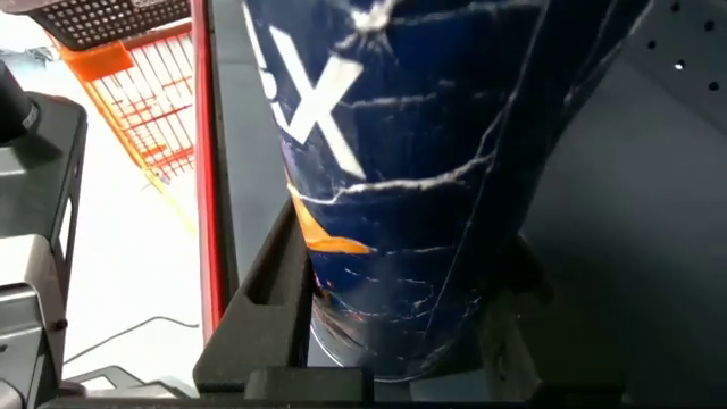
> I need to know if the point at (97, 93) is closer than 78 cm to the camera.
yes
> I want to know how far the orange cart basket is from the camera. In centimetres, please. Round it. Use a full sentence.
From where the picture was taken, the orange cart basket is about 57 cm away.
> Is the gap between the camera and the point at (259, 199) smaller than 46 cm?
yes
